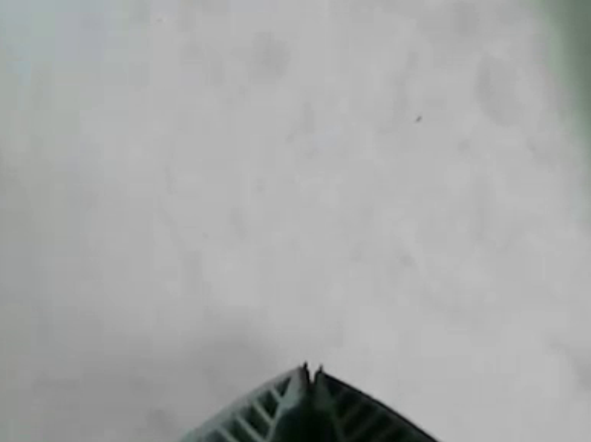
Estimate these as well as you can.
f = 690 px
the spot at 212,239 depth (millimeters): 170
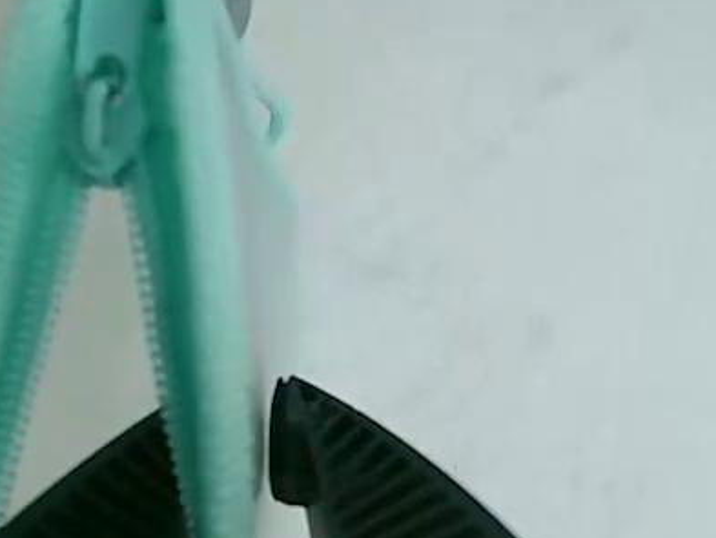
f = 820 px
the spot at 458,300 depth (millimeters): 283
